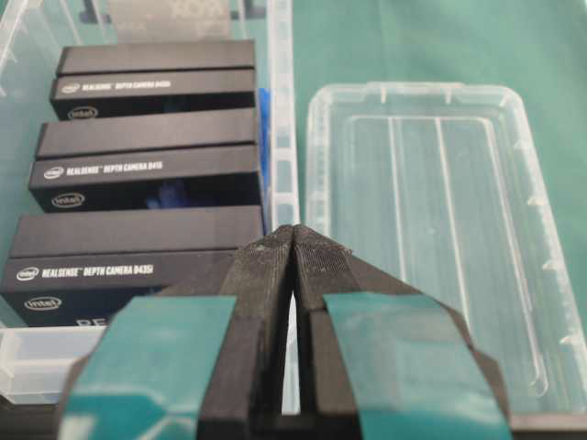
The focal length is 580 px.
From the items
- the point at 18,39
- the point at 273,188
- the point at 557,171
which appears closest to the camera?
the point at 273,188

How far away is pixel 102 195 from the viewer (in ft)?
1.232

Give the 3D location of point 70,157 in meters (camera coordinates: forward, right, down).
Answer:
(0.380, -0.139, -0.039)

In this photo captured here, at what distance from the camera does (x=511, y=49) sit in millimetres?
611

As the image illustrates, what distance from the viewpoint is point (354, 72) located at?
59.2 cm

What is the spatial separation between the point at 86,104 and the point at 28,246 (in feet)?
0.395

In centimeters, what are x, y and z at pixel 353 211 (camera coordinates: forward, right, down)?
(48.9, 5.9, -0.4)

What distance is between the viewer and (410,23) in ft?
2.093

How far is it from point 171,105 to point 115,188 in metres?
0.079

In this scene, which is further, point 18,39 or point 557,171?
point 557,171

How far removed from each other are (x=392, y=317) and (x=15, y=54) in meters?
0.386

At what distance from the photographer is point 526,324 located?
1.403 ft

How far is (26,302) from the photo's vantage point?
33.2 cm

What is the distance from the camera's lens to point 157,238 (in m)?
0.341

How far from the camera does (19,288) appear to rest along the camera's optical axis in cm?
32.4

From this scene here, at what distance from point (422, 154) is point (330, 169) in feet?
0.278

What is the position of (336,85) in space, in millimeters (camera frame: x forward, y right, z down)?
(562, 51, -126)

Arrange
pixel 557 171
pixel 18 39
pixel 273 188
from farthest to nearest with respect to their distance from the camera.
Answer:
pixel 557 171
pixel 18 39
pixel 273 188

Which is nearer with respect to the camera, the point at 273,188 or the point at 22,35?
the point at 273,188

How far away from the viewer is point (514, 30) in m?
0.628

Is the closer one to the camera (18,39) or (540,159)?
(18,39)

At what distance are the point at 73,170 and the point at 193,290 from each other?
0.302 metres

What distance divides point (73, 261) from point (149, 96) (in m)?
0.137
